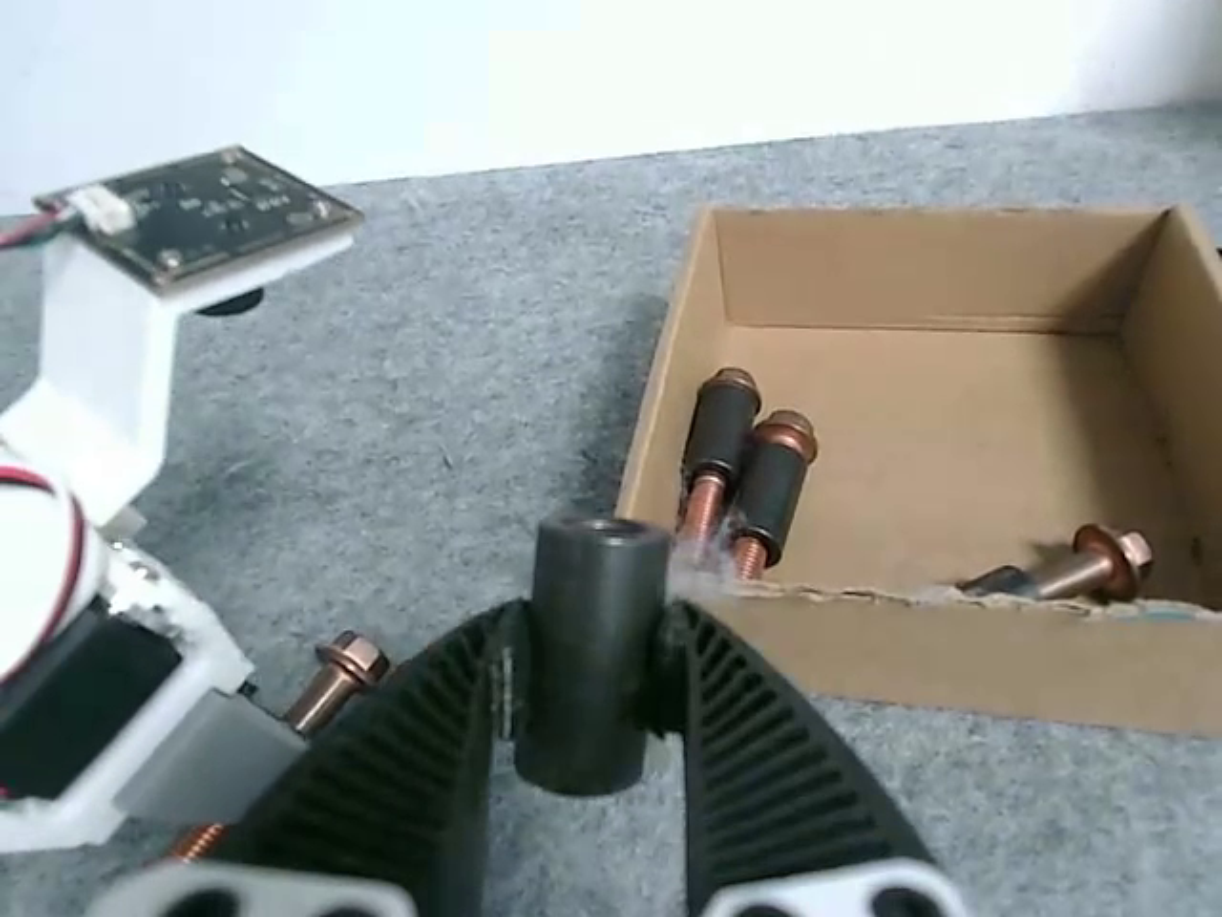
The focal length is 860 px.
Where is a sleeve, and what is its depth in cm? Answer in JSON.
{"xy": [583, 575], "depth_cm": 11.8}
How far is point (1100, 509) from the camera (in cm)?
24.5
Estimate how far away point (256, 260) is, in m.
0.14
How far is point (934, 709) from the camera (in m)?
0.21
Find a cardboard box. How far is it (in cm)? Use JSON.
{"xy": [917, 660], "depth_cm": 19.3}
